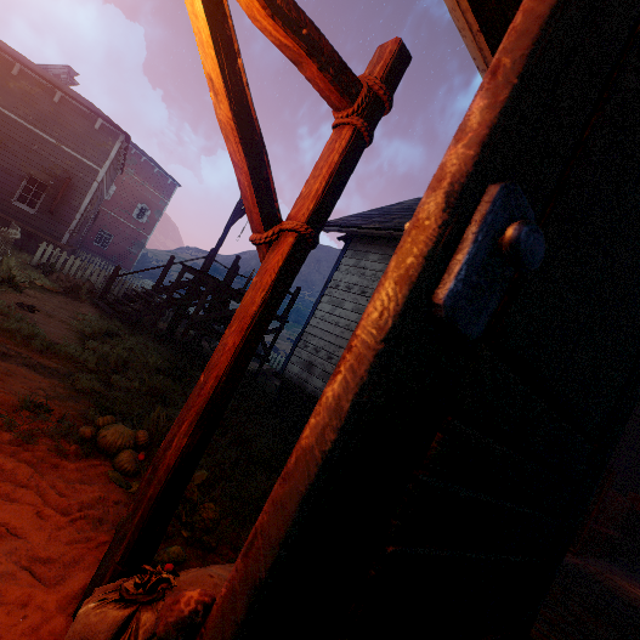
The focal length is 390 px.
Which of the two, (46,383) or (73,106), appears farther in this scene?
(73,106)

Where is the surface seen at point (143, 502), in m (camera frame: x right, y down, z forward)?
(-0.85, 0.88, 1.82)

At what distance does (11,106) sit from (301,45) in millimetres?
21426

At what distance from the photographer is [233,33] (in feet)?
5.66

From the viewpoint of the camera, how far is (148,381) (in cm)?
575

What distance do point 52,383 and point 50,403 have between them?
71 centimetres

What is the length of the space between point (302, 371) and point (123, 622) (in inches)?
309

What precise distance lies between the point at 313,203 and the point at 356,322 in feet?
22.4

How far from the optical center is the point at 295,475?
0.66m

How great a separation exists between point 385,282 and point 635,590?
22.6 ft

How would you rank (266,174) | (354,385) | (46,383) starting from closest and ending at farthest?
(354,385), (266,174), (46,383)

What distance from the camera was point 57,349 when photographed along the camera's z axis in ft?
18.1

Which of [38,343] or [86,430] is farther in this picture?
[38,343]

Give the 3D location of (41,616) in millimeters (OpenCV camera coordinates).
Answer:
(-1342, 1431, 1774)

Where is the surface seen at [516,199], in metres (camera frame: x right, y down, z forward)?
(0.35, -0.21, 0.72)

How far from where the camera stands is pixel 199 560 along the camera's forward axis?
274 cm

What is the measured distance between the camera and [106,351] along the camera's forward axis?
6982 millimetres

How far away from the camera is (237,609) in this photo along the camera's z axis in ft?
2.04

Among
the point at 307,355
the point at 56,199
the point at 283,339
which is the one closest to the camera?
the point at 307,355

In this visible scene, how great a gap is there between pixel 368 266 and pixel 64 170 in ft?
54.4

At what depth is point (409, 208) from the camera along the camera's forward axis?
10.7m

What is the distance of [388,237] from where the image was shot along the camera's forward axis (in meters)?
9.20

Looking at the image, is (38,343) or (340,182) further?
(38,343)
